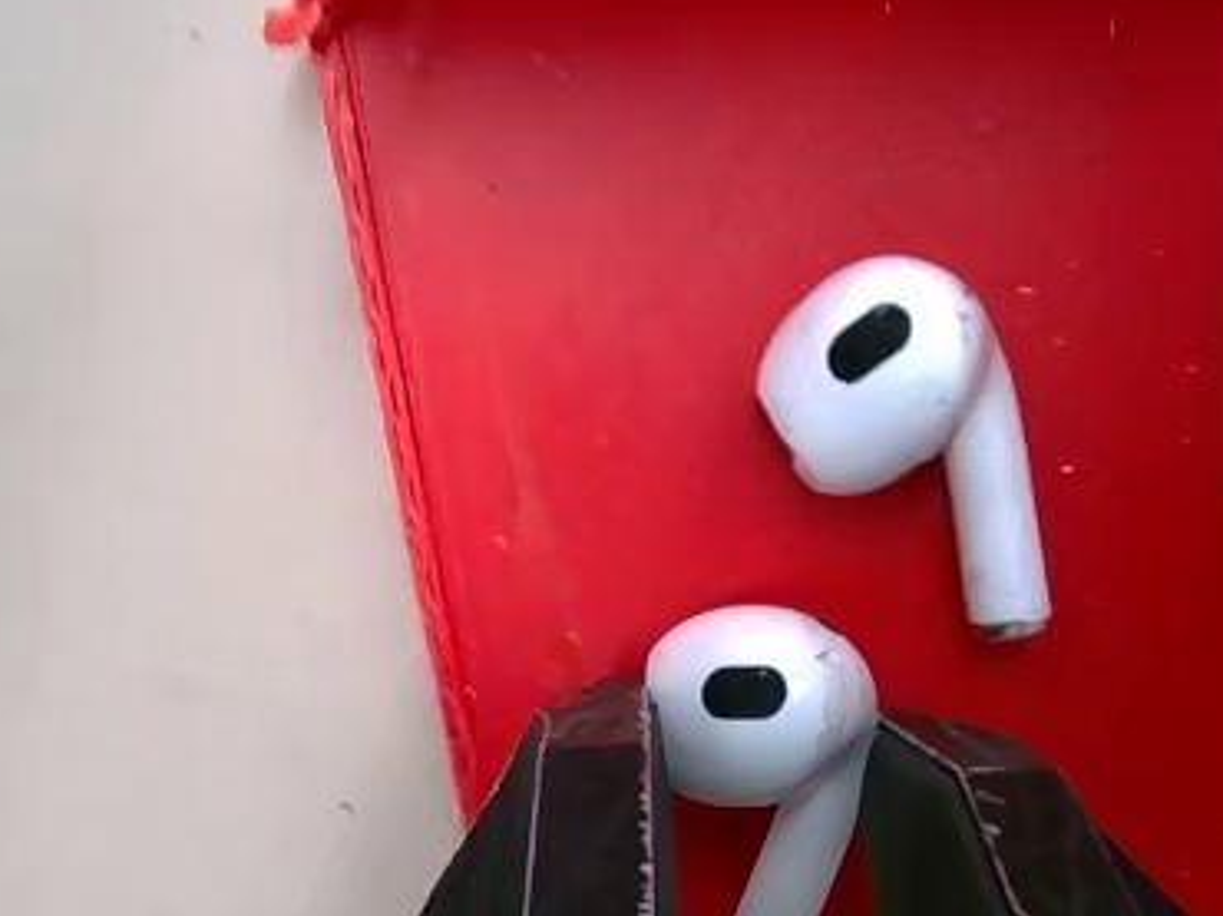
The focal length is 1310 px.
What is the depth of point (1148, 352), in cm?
10.3
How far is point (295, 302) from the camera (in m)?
0.10
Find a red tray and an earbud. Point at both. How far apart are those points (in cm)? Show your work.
Red tray: pixel (1204, 110), depth ≈ 10.0 cm
Earbud: pixel (880, 372), depth ≈ 9.2 cm
Difference in the image plane ≈ 3.4 cm
Depth difference = 10.0 - 9.2 = 0.8 cm
Straight-line distance = √(difference in the image plane² + depth difference²) = √(3.4² + 0.8²) = 3.5 cm
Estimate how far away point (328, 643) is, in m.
0.11
